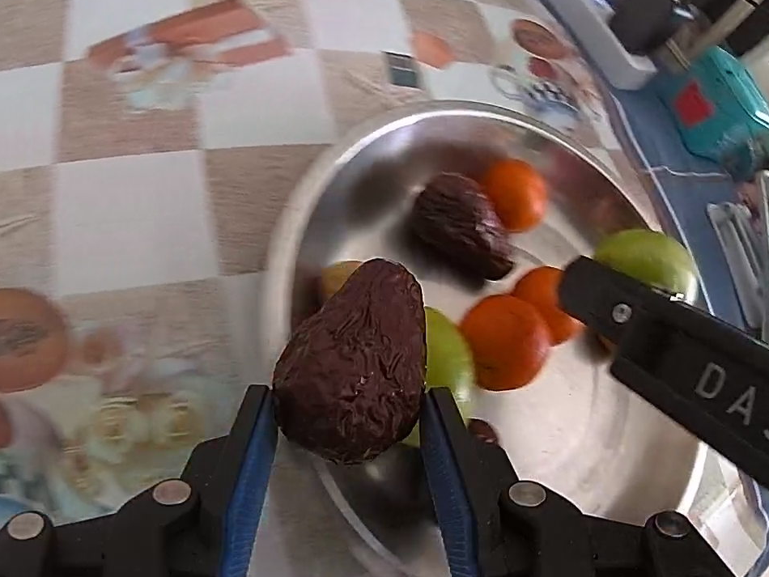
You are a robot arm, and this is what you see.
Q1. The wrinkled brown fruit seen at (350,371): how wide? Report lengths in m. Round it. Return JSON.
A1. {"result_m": 0.03}

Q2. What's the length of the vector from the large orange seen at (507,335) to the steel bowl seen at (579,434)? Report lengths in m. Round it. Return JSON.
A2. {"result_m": 0.08}

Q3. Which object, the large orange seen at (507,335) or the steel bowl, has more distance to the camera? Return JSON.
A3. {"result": "steel bowl"}

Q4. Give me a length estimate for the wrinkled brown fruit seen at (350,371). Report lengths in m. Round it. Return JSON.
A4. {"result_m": 0.05}

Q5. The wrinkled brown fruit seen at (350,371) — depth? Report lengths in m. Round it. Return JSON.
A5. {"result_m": 0.11}

